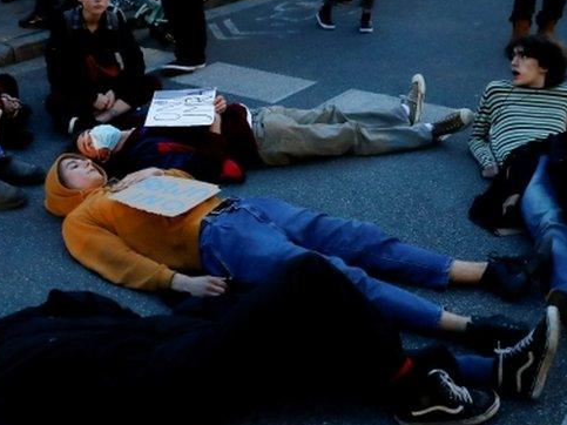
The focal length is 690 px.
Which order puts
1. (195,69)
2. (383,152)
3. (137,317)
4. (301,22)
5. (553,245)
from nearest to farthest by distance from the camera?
(137,317) < (553,245) < (383,152) < (195,69) < (301,22)

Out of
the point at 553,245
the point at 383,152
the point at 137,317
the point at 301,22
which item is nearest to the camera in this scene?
the point at 137,317

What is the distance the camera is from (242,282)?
2760mm

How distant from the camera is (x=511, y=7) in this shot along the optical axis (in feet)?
27.2

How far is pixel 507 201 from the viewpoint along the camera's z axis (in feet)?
11.7

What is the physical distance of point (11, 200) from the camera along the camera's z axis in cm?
359

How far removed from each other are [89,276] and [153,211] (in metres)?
0.50

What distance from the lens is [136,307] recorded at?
2.87 m

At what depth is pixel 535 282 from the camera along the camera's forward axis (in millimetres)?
3129

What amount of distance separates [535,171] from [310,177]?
1214 mm

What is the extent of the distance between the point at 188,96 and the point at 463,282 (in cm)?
211

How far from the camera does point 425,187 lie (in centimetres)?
403

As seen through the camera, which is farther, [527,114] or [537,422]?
[527,114]

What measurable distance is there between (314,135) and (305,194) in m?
0.46

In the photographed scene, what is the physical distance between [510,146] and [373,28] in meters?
3.73

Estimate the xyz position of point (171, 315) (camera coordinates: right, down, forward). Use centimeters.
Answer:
(-40, 37, 244)

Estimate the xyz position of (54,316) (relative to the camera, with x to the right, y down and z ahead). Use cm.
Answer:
(-82, 37, 239)

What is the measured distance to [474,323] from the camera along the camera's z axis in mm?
2688

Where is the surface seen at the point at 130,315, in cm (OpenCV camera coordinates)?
(-56, 37, 246)

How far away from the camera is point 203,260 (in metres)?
2.91

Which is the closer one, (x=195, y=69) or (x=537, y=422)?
(x=537, y=422)

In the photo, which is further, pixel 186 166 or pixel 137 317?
pixel 186 166

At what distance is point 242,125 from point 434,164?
1.20 metres
